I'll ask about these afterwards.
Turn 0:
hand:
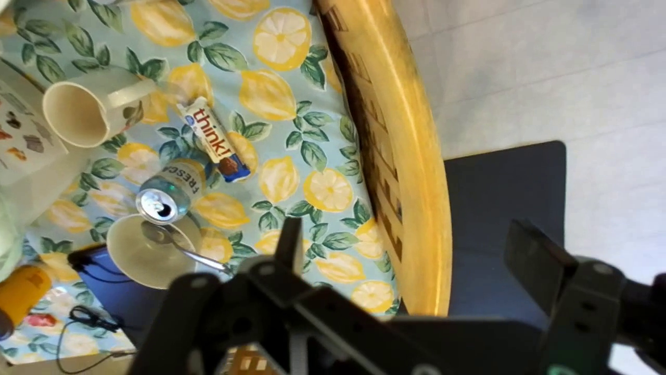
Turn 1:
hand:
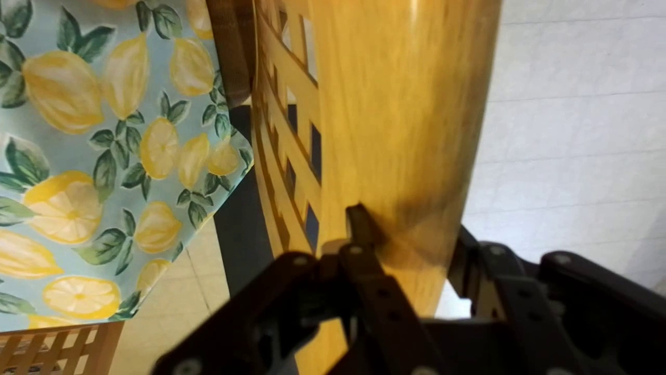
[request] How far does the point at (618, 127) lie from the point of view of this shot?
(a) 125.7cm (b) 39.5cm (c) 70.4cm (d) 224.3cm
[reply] (a) 125.7cm
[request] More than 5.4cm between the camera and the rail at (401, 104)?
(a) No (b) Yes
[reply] (b) Yes
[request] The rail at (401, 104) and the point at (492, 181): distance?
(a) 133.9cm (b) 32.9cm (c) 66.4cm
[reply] (a) 133.9cm
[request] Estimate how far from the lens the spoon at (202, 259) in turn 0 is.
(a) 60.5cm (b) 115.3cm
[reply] (a) 60.5cm
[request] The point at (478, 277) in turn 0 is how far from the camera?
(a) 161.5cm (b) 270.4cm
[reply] (a) 161.5cm
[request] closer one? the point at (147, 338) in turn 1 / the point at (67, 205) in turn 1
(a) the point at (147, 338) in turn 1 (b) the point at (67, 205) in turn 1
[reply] (b) the point at (67, 205) in turn 1
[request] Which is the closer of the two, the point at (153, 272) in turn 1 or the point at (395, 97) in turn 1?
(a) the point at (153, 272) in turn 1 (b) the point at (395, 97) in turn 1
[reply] (b) the point at (395, 97) in turn 1
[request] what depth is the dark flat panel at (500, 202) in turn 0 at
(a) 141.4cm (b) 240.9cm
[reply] (a) 141.4cm
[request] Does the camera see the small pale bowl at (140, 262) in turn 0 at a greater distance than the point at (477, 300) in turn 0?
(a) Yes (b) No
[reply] (b) No
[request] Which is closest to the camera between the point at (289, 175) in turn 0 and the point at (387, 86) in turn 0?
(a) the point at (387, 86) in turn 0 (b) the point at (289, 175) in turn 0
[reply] (a) the point at (387, 86) in turn 0
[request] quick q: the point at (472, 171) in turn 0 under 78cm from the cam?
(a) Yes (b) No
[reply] (b) No
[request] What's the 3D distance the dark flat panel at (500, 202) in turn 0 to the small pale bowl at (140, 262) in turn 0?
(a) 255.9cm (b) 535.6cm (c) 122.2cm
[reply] (c) 122.2cm
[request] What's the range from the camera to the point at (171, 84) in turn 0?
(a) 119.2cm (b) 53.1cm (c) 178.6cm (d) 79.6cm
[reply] (b) 53.1cm
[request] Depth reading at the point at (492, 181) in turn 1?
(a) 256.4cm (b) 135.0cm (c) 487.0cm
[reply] (b) 135.0cm
